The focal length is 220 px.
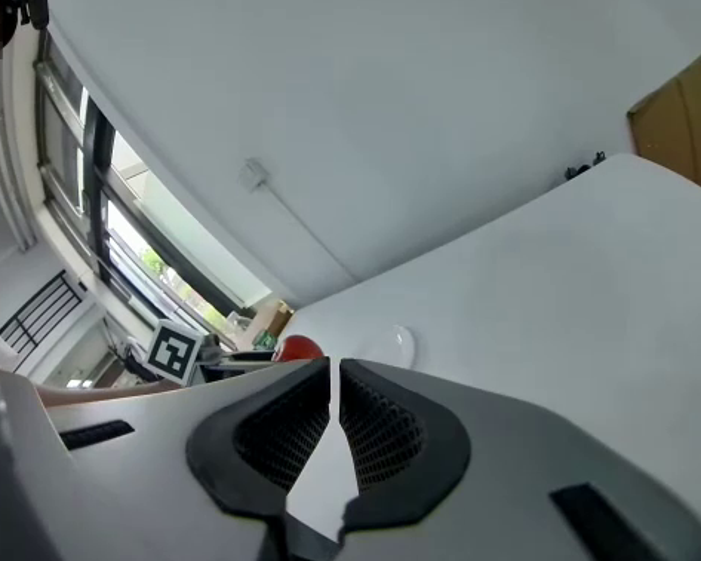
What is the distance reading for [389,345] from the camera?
45.0 cm

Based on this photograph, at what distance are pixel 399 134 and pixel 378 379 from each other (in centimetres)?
57.1

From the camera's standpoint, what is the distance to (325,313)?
74.8 cm

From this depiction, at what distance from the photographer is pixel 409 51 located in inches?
13.54

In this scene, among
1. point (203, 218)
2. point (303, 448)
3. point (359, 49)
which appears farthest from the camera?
point (203, 218)

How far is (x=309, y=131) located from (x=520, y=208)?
0.56 meters

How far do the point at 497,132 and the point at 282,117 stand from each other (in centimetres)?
56.3

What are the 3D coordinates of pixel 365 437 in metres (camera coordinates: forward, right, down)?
(0.092, 0.007, 0.070)

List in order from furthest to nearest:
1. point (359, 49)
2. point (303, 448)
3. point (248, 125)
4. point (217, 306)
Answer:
1. point (217, 306)
2. point (248, 125)
3. point (359, 49)
4. point (303, 448)

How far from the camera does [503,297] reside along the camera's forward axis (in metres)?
0.33

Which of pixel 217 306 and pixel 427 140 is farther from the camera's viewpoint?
pixel 217 306

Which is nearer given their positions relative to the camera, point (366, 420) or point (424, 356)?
point (366, 420)

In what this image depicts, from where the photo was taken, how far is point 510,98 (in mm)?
364

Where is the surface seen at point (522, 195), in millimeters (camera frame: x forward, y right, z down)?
(509, 478, -217)

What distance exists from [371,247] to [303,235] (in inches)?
9.26

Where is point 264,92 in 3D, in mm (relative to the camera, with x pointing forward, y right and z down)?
(451, -229, -499)

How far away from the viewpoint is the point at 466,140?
1.497 feet

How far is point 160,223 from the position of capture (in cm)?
129.7

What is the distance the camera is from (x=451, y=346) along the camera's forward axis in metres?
0.35

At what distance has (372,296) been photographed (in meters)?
0.63

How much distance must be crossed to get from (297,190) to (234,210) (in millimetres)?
272

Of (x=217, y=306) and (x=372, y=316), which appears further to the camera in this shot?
(x=217, y=306)

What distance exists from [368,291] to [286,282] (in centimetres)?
40.7
